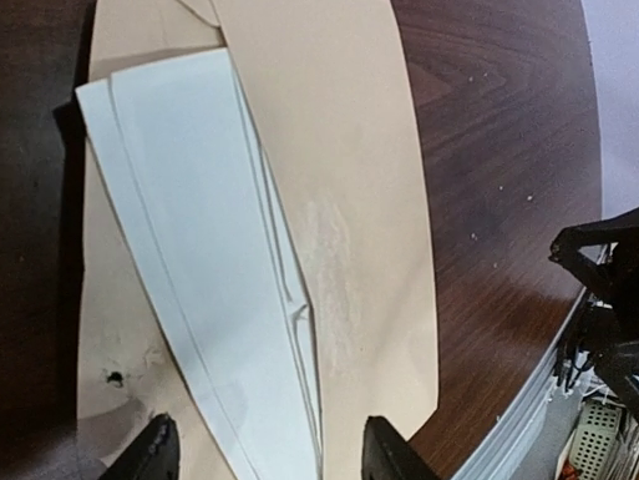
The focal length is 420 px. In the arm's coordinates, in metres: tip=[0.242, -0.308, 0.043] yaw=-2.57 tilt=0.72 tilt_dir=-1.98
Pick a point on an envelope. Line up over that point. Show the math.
Envelope: at (318, 57)
Where the gripper would land: (202, 386)
Error right in the image ≈ 0.045 m
Error up in the image ≈ 0.108 m
Image right, in the arm's axes = (cos(yaw), sin(yaw)) = (cos(-2.57), sin(-2.57)) = (-0.841, -0.541)
Image up, in the arm's axes = (-sin(yaw), cos(yaw)) = (0.541, -0.841)
Move = error right × image right + error up × image up = 0.045 × (-0.841, -0.541) + 0.108 × (0.541, -0.841) = (0.021, -0.115) m
New position = tip + move = (0.242, -0.308) + (0.021, -0.115) = (0.263, -0.423) m
Distance to move = √(0.021² + (-0.115)²) = 0.117 m
Lined up to begin with (within 0.02 m)? 0.117 ≥ 0.02, so no
